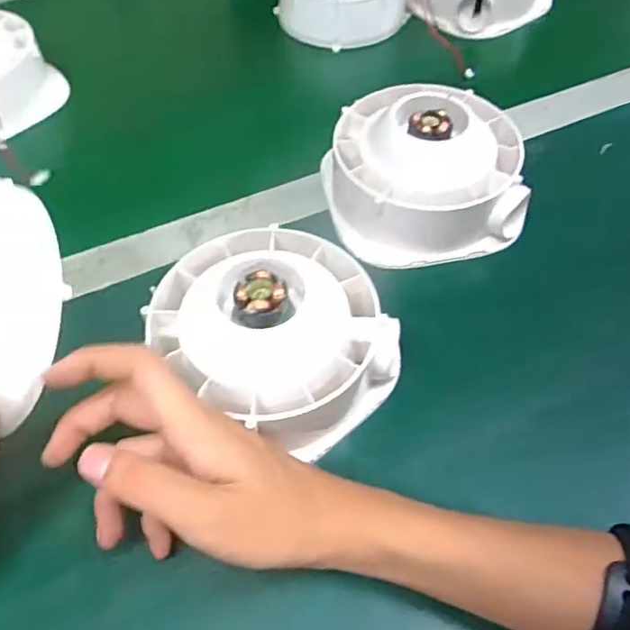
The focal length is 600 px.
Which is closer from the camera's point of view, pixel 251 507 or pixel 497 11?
pixel 251 507

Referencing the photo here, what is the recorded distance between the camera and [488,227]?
0.407 meters

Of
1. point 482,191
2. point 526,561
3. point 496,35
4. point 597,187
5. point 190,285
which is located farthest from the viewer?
point 496,35

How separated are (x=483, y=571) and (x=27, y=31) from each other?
0.548m

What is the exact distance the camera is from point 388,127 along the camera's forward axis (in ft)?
1.331

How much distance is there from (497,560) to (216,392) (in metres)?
0.153

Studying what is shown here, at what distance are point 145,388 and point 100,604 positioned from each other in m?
0.114

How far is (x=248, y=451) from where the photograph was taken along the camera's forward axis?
26.5 cm

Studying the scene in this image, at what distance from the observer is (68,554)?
30.6 centimetres

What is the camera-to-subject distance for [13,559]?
30.4 cm

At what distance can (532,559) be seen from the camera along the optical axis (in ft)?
0.803

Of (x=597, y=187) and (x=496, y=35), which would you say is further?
(x=496, y=35)

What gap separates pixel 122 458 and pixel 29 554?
0.112 m

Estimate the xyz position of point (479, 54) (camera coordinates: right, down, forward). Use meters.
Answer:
(0.164, -0.260, 0.604)

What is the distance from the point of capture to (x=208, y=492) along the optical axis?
9.66 inches

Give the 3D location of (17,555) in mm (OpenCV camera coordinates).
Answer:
(-154, 125, 305)

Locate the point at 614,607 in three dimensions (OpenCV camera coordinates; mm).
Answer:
(118, 116, 236)

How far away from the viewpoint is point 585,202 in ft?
1.555

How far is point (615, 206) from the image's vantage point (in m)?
0.464

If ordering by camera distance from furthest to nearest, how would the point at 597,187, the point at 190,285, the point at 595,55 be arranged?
1. the point at 595,55
2. the point at 597,187
3. the point at 190,285

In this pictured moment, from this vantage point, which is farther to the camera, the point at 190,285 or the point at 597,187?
the point at 597,187

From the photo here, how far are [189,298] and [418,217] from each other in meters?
0.171

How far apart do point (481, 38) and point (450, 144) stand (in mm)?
247
